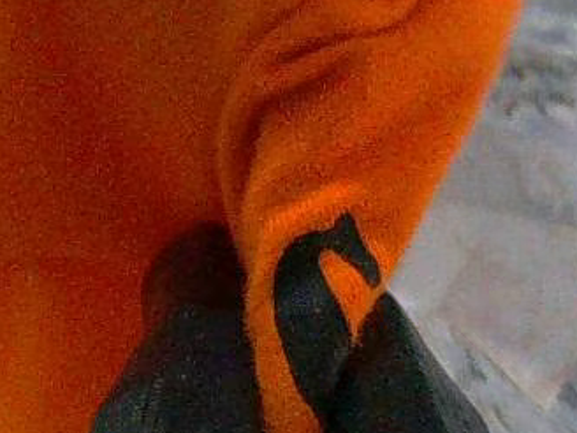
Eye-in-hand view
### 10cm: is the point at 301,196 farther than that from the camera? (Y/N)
N

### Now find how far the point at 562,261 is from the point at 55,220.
103.7cm

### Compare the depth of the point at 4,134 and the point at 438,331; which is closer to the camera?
the point at 4,134

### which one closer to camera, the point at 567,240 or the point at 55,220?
the point at 55,220

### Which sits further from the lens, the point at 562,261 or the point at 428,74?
the point at 562,261

